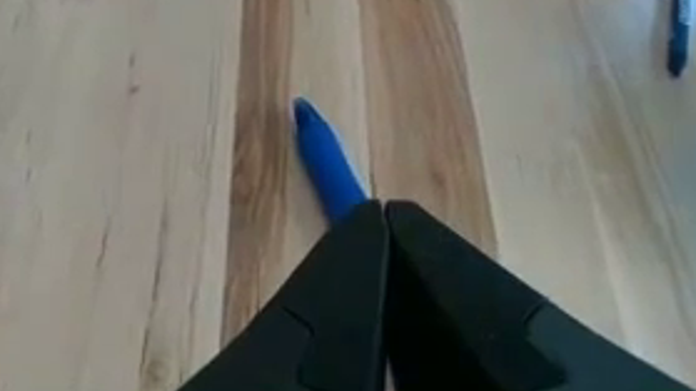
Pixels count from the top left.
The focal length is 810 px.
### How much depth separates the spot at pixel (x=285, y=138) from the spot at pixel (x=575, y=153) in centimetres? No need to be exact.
6 cm

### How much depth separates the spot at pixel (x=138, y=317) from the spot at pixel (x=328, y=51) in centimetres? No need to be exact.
8 cm

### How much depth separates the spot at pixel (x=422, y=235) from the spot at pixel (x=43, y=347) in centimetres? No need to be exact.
8 cm

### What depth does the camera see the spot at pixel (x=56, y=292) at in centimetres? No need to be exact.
18 cm

